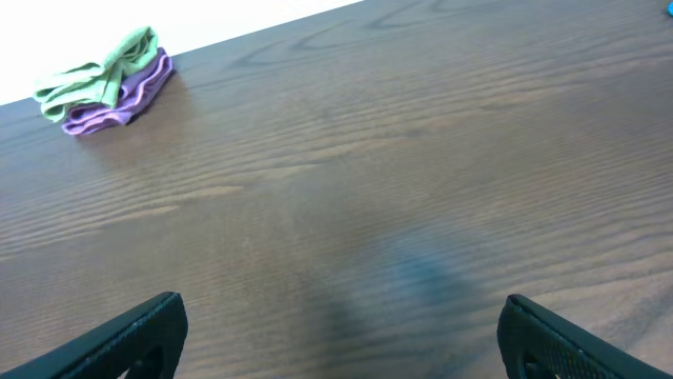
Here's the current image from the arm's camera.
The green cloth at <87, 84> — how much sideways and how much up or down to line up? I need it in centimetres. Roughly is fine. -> 28 centimetres to the left, 1 centimetre up.
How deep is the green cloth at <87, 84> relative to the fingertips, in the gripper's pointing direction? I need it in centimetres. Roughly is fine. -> Approx. 32 centimetres.
